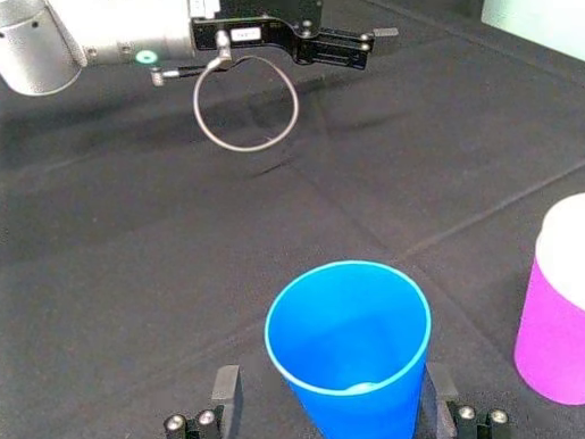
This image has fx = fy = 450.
**Question:** What distance separates the surface at (320,348) from the surface at (82,235)?
**Answer:** About 23.5 cm.

**Question:** At which pixel can you see the upright blue cup, and how far away, in cm?
**Answer:** (349,354), 21.5 cm

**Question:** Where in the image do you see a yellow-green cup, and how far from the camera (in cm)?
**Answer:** This photo doesn't show any yellow-green cup.

